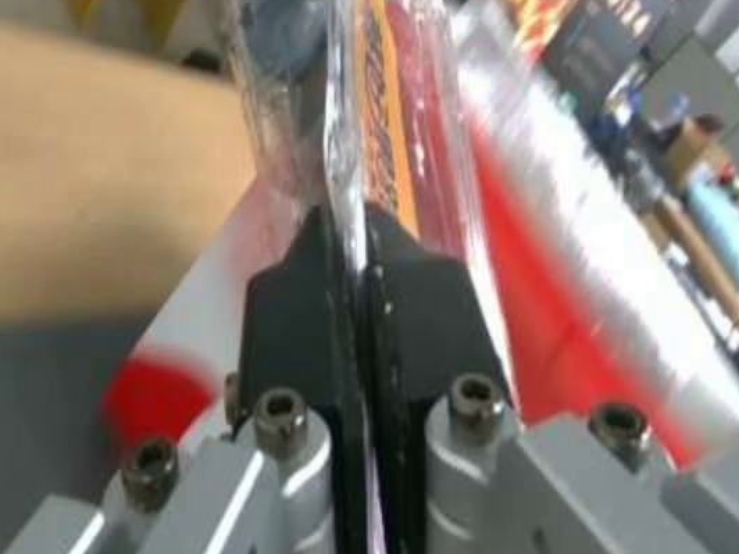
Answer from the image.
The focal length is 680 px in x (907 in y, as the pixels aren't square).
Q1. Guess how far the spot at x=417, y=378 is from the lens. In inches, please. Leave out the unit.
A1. 4.3

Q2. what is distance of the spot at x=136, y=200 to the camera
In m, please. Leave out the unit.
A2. 0.574

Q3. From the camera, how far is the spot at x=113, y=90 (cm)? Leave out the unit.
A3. 62.4

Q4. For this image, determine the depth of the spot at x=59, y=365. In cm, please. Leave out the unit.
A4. 43.9

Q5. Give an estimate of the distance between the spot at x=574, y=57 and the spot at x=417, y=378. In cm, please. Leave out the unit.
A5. 156.2

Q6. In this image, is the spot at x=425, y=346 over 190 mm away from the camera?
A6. no

